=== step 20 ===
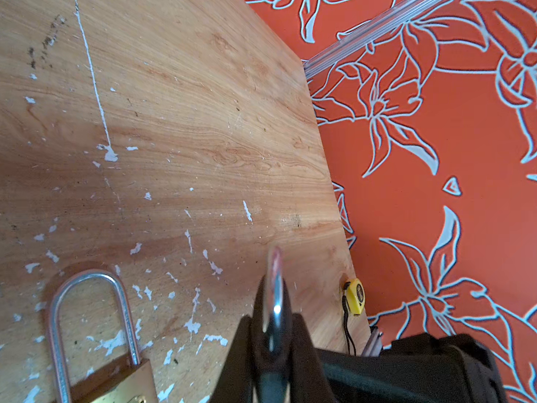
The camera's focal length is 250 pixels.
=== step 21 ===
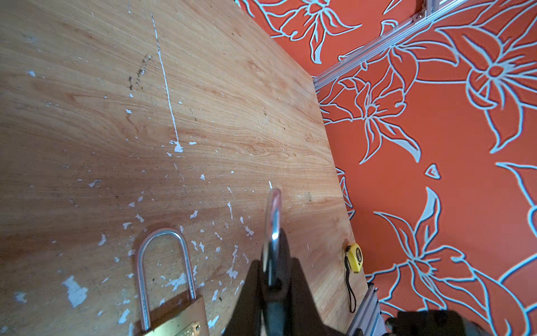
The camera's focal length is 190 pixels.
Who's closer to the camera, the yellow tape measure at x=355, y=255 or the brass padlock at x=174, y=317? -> the brass padlock
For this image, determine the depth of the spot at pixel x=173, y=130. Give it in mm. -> 229mm
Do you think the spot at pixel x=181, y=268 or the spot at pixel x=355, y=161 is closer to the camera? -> the spot at pixel x=181, y=268
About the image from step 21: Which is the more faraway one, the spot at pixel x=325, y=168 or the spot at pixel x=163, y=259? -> the spot at pixel x=325, y=168
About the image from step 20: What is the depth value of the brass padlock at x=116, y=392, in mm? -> 162mm
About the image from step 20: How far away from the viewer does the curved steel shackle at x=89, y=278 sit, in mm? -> 176mm
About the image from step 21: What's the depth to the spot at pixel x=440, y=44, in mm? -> 571mm
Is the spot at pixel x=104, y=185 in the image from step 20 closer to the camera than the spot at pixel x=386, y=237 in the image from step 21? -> yes
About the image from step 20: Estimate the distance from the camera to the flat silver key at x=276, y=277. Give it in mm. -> 88mm
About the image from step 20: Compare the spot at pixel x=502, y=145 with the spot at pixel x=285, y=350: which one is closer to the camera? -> the spot at pixel x=285, y=350
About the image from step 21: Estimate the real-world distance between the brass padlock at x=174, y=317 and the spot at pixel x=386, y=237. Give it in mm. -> 651mm
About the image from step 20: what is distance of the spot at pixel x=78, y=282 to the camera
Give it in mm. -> 163mm
